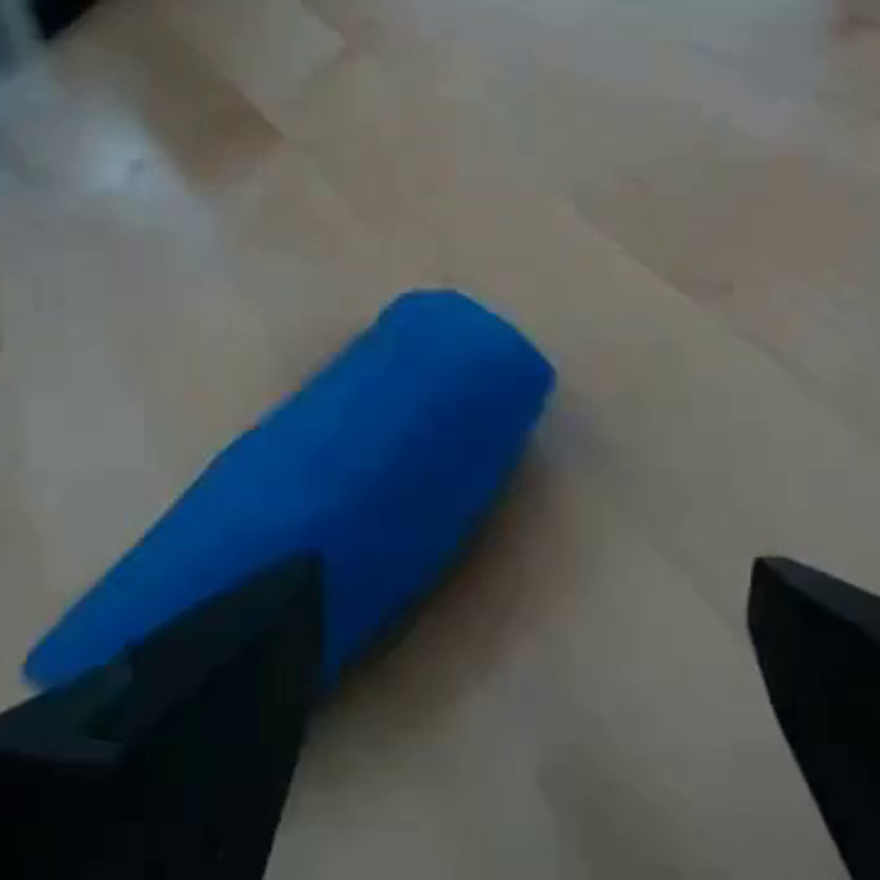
- TCP correction for the blue roll at (363, 477) (centimeters): left: 2.9, up: 0.0
- the blue roll at (363, 477) camera range (centimeters): 14.1
